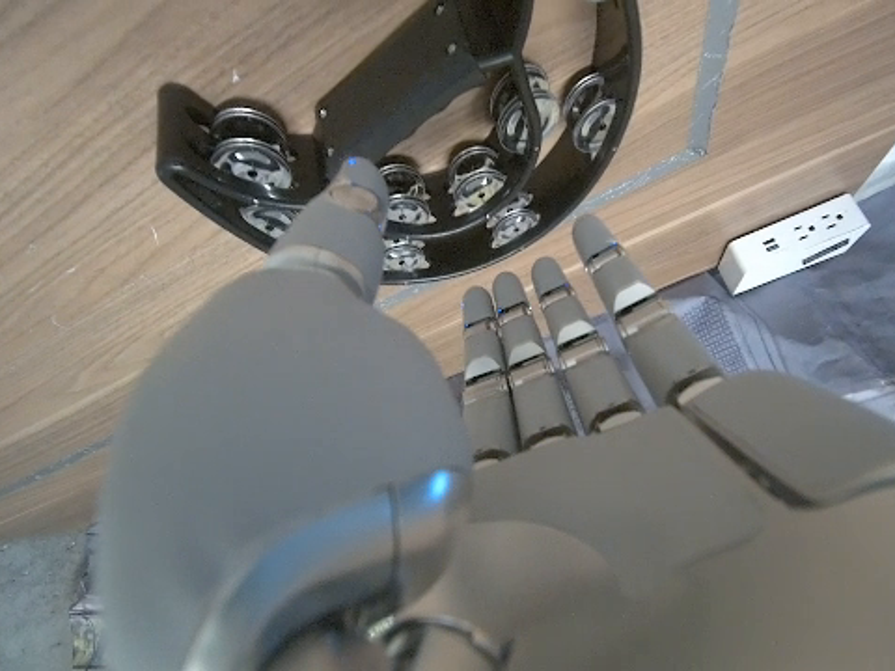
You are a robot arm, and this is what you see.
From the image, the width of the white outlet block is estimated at 67 millimeters.
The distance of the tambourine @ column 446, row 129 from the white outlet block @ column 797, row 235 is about 459 millimeters.
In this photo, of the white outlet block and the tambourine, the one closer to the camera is the tambourine.
